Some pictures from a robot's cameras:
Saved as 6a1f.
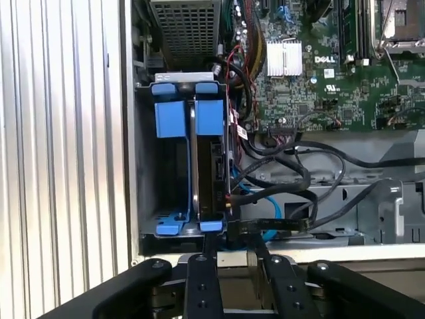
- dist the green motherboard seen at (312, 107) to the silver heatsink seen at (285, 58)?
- 7.1 cm.
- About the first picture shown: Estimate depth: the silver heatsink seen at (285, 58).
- 33.0 cm.
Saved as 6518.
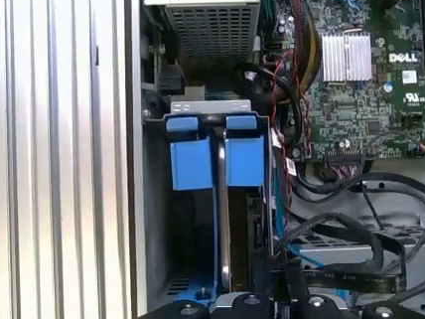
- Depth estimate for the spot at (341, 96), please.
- 34.7 cm.
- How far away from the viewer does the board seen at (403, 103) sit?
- 34.6 cm.
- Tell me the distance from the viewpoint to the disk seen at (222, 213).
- 22.2 cm.
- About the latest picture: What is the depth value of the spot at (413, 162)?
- 35.4 cm.
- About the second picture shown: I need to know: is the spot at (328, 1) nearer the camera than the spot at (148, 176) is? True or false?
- False.
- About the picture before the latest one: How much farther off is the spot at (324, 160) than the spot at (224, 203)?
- 14.9 cm.
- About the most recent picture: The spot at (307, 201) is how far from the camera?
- 35.2 cm.
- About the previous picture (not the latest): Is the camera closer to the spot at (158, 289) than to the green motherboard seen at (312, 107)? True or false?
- True.
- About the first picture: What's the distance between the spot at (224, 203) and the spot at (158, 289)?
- 10.7 cm.
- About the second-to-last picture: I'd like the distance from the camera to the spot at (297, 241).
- 20.7 cm.
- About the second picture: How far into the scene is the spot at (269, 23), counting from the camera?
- 33.6 cm.
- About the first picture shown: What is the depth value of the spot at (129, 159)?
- 18.5 cm.
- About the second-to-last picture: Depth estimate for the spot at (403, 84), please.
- 33.7 cm.
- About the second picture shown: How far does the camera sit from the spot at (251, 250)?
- 21.8 cm.
